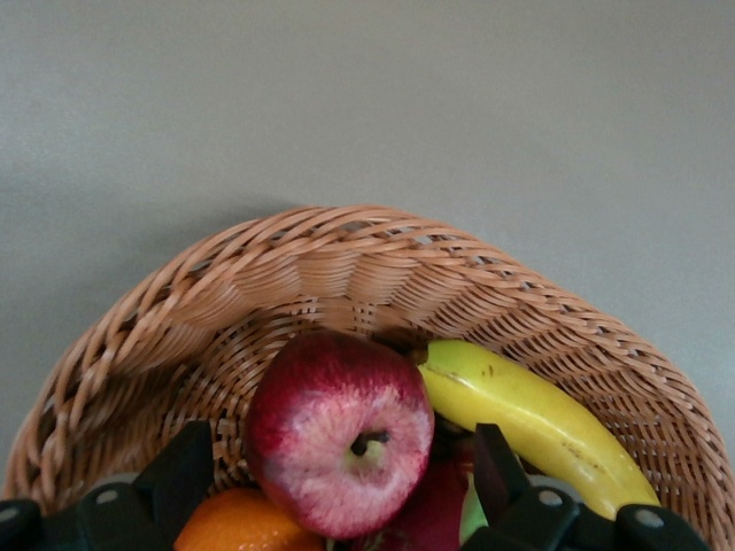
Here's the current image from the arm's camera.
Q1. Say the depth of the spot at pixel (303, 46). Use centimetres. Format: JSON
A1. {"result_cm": 22.0}

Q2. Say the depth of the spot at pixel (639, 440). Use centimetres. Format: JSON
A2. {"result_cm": 23.0}

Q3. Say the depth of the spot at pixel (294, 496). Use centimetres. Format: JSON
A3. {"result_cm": 15.3}

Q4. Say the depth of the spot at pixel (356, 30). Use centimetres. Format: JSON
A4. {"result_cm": 22.7}

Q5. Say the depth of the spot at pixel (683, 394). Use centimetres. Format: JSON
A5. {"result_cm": 20.7}

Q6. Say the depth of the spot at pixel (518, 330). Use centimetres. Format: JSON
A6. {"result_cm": 20.8}

